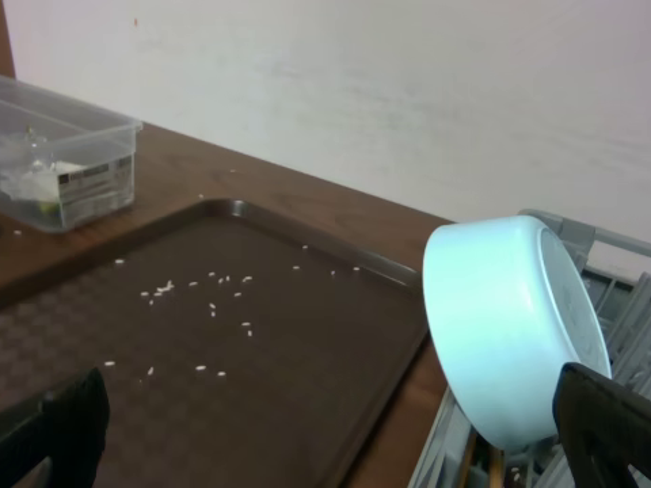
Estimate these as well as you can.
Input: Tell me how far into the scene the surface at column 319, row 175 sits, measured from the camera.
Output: 69.0 cm
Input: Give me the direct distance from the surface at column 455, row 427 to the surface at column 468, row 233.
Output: 8.9 cm
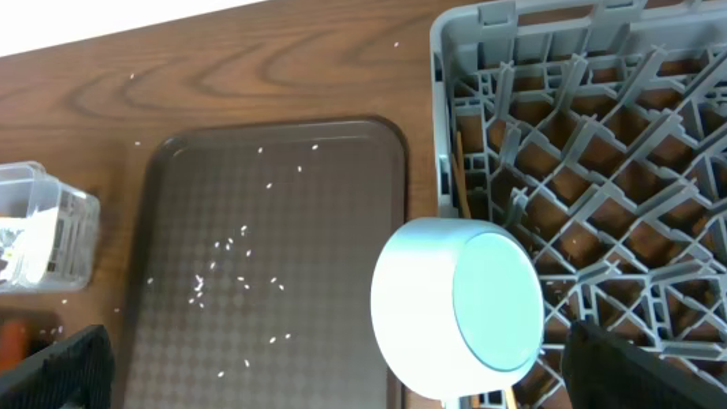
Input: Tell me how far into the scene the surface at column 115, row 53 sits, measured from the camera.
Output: 58.4 cm
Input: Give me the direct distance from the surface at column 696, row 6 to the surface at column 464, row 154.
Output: 21.2 cm
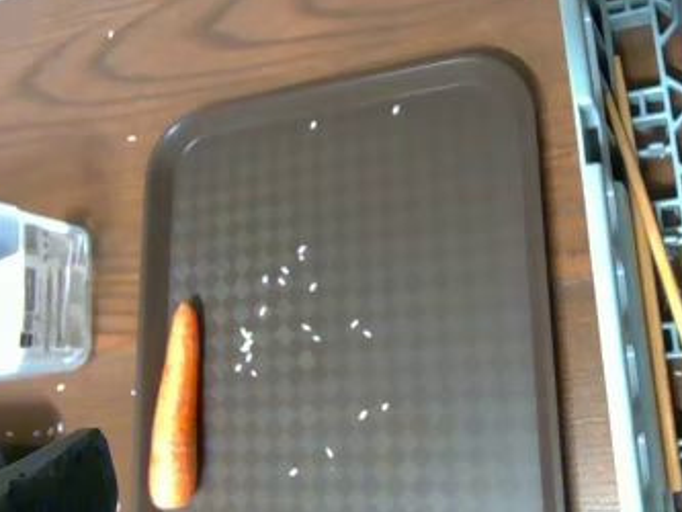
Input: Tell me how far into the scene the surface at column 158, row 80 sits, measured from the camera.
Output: 56.5 cm
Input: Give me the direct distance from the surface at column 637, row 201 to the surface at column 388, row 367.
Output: 18.4 cm
